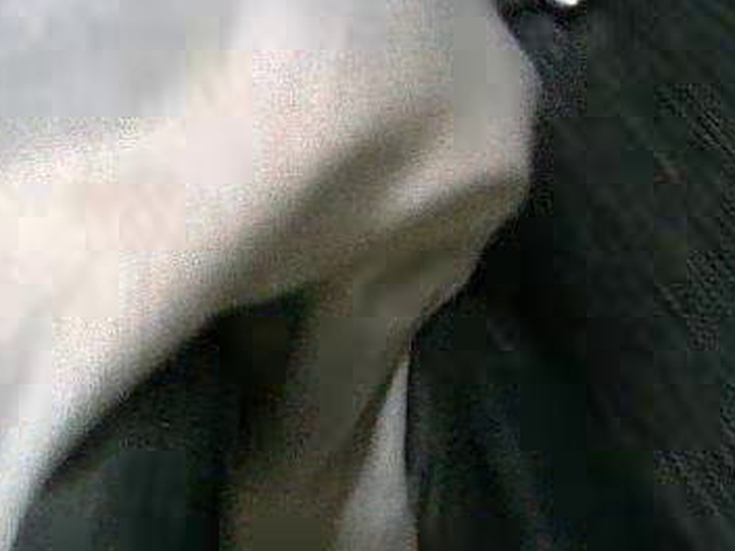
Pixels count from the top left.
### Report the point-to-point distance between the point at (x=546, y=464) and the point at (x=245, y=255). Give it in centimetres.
~2.9 centimeters

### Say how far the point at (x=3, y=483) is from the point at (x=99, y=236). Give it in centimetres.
~2.3 centimeters

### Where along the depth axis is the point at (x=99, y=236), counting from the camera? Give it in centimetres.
~7.2 centimeters

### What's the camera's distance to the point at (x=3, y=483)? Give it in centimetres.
~6.8 centimeters

